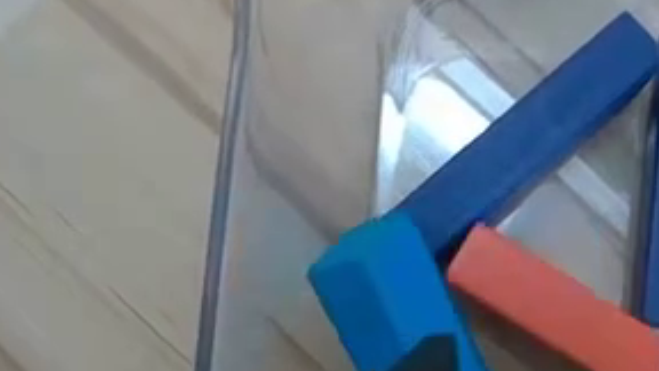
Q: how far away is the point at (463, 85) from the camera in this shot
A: 7.7 inches.
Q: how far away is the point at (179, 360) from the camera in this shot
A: 7.9 inches.
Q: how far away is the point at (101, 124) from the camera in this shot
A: 8.5 inches.
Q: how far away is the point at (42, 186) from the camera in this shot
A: 8.5 inches.
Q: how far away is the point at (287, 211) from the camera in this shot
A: 7.9 inches.
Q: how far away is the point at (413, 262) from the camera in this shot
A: 5.8 inches.
